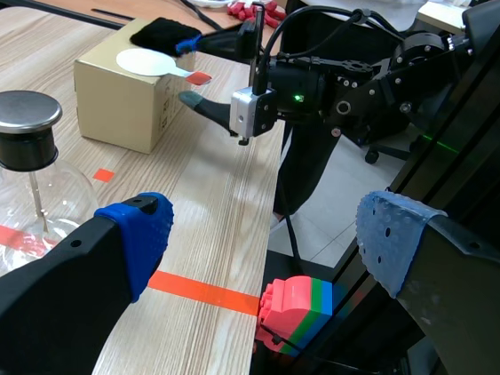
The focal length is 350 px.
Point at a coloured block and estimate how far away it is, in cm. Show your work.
Pixel: (297, 315)
Opposite edges: (259, 305), (325, 323)
Apparent span = sqrt((325 - 259)^2 + (323 - 305)^2) = 68 px
Actual span: about 6.1 cm
Depth = focal length * actual span / apparent span = 350 * 6.1 / 68 = 31.4 cm
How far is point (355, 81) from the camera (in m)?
0.360
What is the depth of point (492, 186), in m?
0.165
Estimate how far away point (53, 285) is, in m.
0.076
